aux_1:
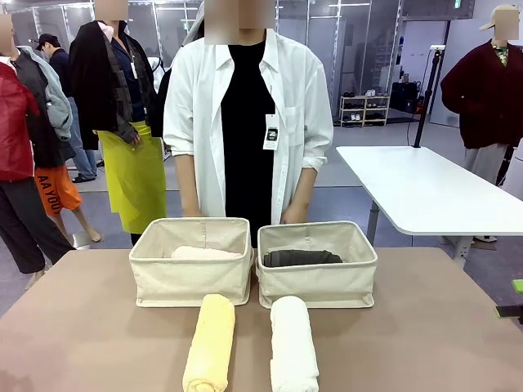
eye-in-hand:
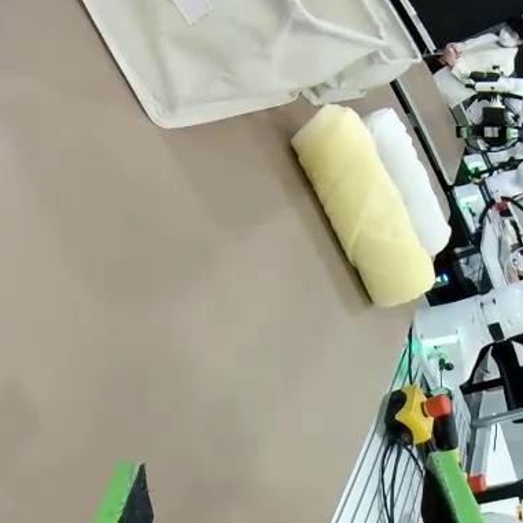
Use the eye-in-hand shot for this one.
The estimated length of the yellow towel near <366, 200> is 21.9 cm.
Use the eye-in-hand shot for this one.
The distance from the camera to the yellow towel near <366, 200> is 49.0 cm.
